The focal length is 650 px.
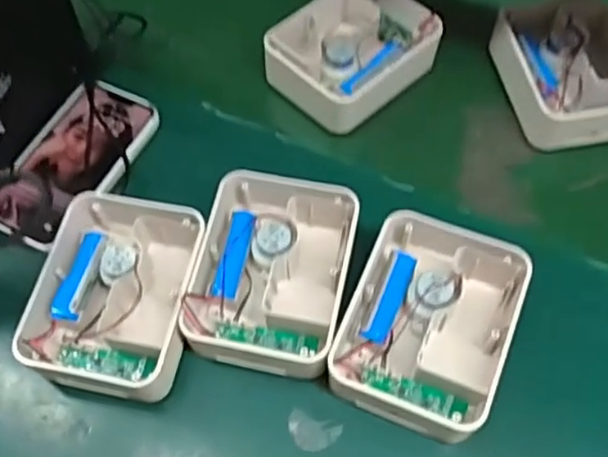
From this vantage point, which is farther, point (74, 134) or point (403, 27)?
point (403, 27)

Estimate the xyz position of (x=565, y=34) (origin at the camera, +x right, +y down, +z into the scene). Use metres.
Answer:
(0.214, -0.158, 0.559)

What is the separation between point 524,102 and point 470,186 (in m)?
0.087

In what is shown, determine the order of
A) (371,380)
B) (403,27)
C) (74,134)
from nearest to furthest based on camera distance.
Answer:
(371,380) → (74,134) → (403,27)

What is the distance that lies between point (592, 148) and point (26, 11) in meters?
0.450

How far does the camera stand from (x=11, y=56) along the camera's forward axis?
1.552ft

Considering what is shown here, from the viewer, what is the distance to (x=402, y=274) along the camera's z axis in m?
0.435

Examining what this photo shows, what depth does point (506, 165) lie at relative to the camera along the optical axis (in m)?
0.530

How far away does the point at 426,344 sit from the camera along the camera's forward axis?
42.7 cm

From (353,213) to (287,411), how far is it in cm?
14.0

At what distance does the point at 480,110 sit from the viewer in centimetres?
56.9

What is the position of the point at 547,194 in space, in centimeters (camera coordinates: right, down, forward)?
(18.9, -2.6, 52.1)

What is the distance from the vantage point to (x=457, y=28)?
1.967 feet

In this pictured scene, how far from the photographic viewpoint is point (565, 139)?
0.528 m

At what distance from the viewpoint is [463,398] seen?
1.322ft

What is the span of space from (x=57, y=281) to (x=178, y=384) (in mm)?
107

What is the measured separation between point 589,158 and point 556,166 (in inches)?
1.16

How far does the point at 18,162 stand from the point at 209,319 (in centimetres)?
20.3

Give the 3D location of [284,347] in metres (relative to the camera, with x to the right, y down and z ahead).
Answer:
(-0.013, 0.078, 0.423)

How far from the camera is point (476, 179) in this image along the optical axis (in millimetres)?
524

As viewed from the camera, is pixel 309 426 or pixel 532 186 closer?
pixel 309 426

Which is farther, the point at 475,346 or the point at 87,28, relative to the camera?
the point at 87,28

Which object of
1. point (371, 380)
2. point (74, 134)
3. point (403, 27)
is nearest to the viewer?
point (371, 380)
